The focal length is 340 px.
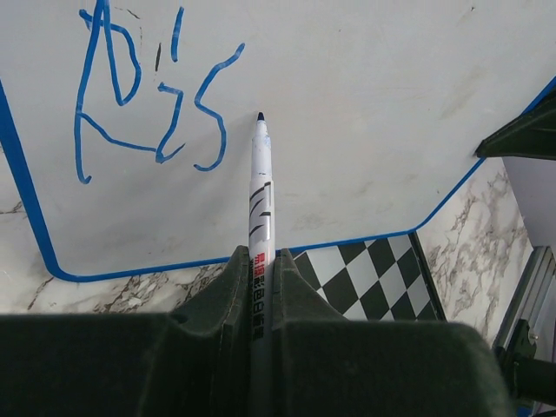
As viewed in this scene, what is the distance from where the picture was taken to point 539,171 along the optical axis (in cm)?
63.5

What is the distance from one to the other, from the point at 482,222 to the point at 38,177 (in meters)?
0.59

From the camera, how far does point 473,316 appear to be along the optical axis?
0.50 m

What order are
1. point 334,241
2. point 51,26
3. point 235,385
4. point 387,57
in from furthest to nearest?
point 334,241 → point 387,57 → point 51,26 → point 235,385

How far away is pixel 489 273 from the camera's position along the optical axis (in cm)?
54.8

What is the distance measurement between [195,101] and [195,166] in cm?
3.7

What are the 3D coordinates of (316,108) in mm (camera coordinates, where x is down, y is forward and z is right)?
(-53, 172, 18)

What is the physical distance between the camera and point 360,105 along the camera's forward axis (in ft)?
0.59

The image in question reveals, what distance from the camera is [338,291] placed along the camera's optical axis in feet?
1.01

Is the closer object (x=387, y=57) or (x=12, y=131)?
(x=12, y=131)

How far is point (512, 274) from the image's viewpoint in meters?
0.61

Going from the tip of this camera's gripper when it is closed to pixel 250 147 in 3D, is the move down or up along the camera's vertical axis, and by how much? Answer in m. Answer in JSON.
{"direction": "up", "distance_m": 0.053}

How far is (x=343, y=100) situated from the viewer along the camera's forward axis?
17.4 cm

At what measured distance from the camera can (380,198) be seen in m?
0.26

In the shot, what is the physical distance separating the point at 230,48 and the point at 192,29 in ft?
0.05

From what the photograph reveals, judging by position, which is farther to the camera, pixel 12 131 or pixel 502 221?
pixel 502 221

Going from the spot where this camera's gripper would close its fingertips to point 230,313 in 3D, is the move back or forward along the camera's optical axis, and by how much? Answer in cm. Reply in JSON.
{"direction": "back", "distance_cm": 7.4}

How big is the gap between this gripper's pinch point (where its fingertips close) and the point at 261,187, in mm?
32

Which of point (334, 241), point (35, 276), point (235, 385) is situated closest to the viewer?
point (235, 385)

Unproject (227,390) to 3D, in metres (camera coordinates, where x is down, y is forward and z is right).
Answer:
(0.034, 0.064, -0.010)

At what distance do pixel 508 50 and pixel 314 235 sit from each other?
167 mm

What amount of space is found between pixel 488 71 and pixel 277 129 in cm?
12.8

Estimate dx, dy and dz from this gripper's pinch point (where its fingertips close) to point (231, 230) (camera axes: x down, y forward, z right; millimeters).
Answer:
(-7, 74, -26)

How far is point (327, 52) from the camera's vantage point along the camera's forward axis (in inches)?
5.93

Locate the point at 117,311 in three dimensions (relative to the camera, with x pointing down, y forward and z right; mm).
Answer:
(63, 217, -104)

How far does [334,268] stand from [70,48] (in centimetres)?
25.1
